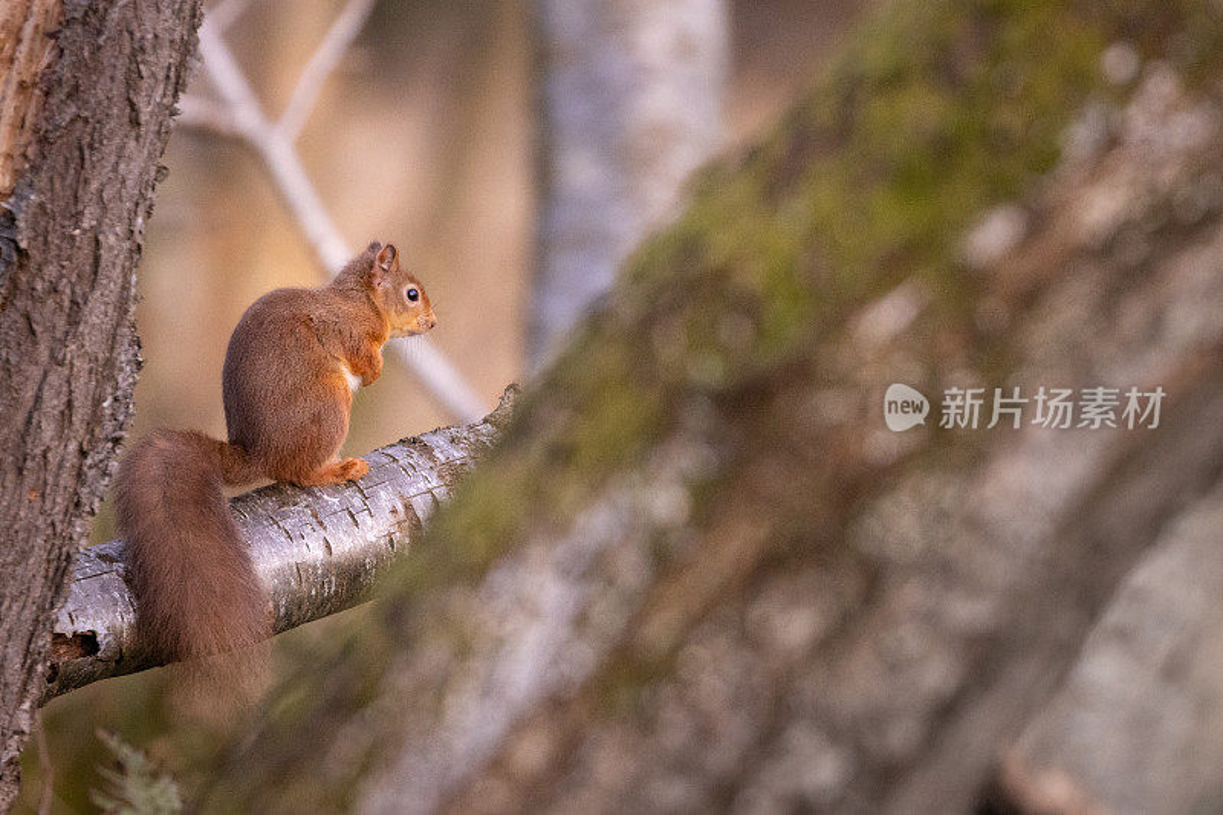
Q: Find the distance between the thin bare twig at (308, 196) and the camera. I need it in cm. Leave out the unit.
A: 167.7
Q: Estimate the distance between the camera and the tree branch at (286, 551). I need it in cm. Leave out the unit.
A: 90.2
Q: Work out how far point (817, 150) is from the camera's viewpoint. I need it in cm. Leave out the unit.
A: 52.8
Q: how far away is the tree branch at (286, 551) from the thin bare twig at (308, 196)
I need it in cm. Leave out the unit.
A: 85.6
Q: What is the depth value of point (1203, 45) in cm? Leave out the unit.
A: 50.0
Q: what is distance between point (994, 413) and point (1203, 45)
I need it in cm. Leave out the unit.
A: 14.4
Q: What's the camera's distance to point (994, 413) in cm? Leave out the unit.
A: 50.8
